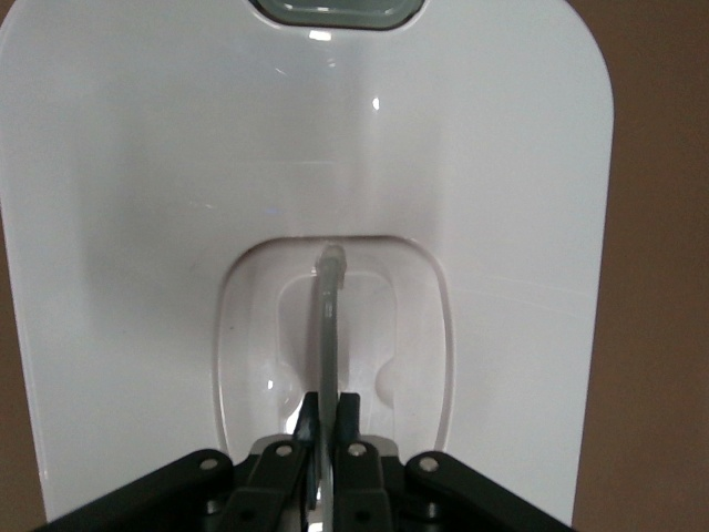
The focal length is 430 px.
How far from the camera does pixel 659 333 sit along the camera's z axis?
417 mm

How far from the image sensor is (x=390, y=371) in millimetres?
173

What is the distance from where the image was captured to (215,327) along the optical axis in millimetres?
165

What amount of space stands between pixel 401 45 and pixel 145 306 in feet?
0.432

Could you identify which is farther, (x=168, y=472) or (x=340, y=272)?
(x=340, y=272)

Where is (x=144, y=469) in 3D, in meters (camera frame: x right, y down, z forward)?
(-0.087, 0.081, 0.173)

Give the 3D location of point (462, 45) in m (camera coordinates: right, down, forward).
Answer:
(0.037, -0.079, 0.150)

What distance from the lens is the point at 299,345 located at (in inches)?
6.43

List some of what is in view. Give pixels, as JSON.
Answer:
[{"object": "clear handle", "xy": [329, 321]}]

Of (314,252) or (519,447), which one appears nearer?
(314,252)

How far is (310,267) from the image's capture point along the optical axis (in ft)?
0.527

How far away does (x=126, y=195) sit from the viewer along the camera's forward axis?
149 millimetres

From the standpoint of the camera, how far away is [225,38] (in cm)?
14.3

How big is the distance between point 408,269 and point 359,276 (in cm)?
2.0

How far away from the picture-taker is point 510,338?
0.176 m

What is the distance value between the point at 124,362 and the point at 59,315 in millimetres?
29

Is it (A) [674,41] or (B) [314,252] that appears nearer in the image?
(B) [314,252]

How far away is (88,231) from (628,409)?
0.493 meters
